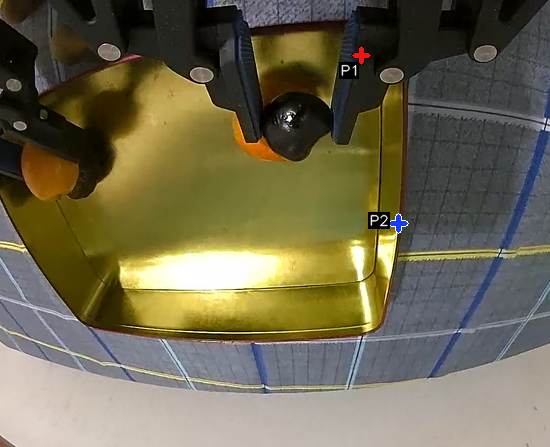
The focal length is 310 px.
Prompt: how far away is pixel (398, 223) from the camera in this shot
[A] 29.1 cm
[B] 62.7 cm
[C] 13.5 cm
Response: [C] 13.5 cm

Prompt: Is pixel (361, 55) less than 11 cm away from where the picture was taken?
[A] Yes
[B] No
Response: [A] Yes

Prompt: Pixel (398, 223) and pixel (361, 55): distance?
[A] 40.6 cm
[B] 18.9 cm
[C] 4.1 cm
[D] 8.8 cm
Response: [D] 8.8 cm

